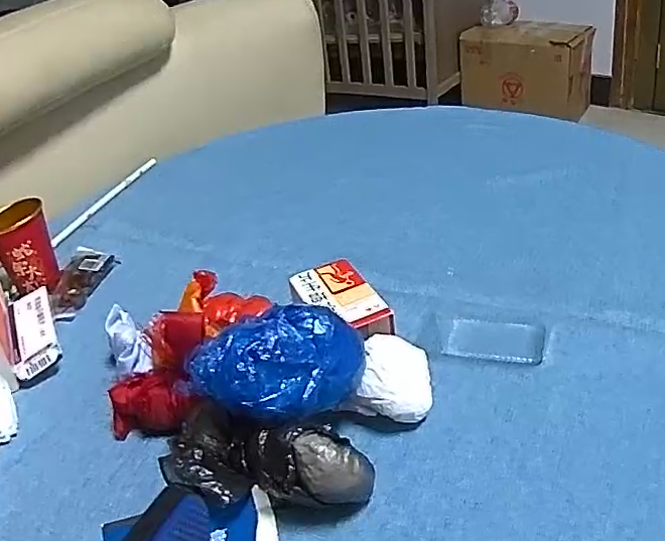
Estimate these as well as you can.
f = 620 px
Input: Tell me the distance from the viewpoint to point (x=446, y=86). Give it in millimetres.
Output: roughly 2298 mm
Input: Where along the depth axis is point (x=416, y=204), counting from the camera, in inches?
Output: roughly 24.2 in
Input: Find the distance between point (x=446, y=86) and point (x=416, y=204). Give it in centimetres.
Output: roughly 183.7 cm
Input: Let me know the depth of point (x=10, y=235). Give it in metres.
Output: roughly 0.539 m
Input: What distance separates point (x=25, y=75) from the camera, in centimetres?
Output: roughly 63.8 cm
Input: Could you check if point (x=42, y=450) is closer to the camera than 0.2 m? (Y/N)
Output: N
